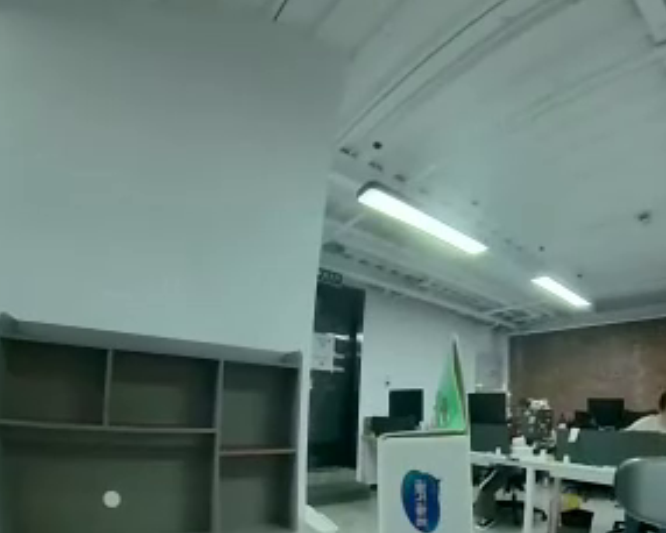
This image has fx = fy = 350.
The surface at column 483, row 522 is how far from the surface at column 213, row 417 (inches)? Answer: about 106.9in
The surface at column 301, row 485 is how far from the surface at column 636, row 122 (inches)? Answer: about 103.3in
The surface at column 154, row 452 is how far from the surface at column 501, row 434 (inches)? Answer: about 96.4in
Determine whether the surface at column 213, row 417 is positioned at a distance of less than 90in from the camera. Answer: yes
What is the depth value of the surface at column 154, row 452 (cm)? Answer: about 92.8cm
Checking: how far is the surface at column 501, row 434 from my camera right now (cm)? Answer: about 230.8cm
